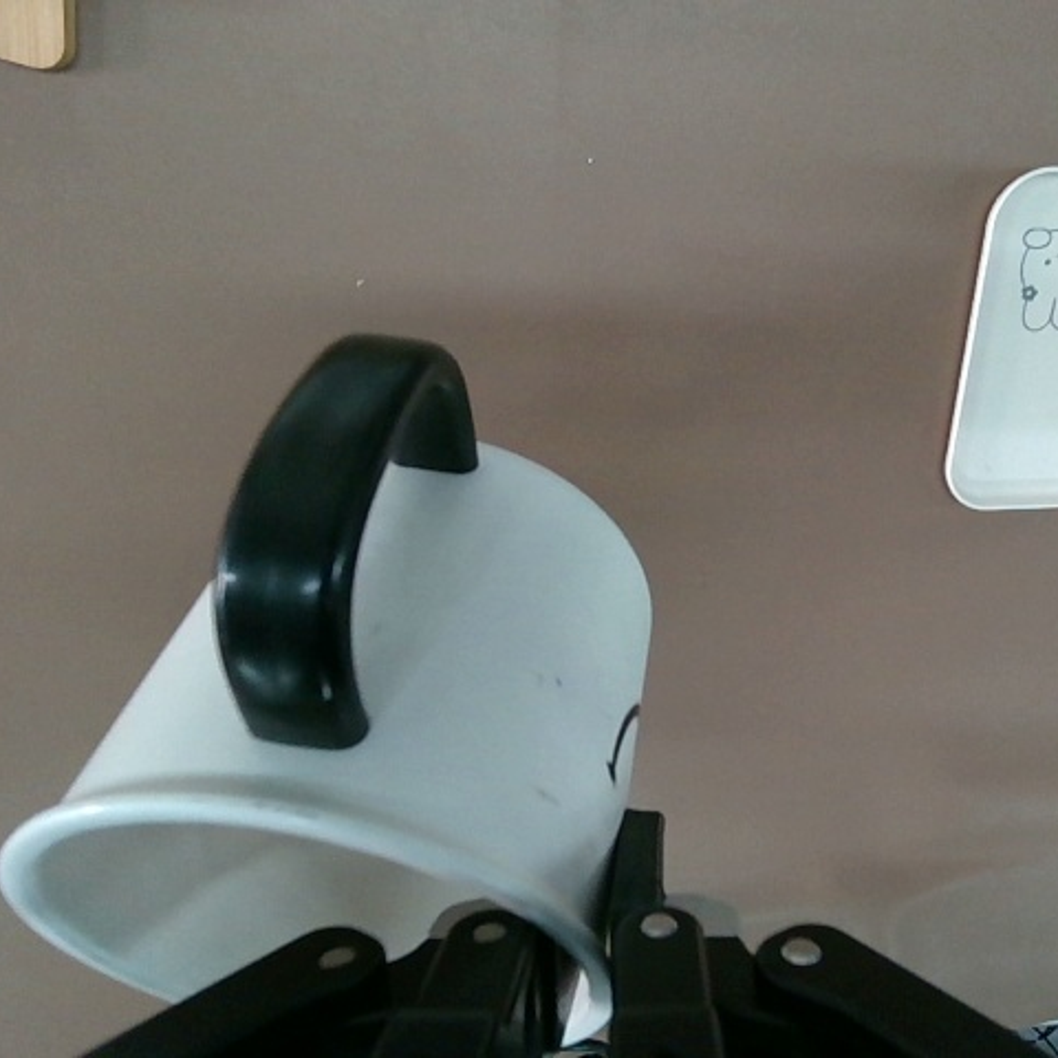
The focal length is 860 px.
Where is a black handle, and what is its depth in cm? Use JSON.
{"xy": [378, 397], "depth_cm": 10.9}
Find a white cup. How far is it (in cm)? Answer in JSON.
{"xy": [206, 843], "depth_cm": 16.3}
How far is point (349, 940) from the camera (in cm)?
11.3
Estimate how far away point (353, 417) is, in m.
0.106
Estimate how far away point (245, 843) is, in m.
0.171
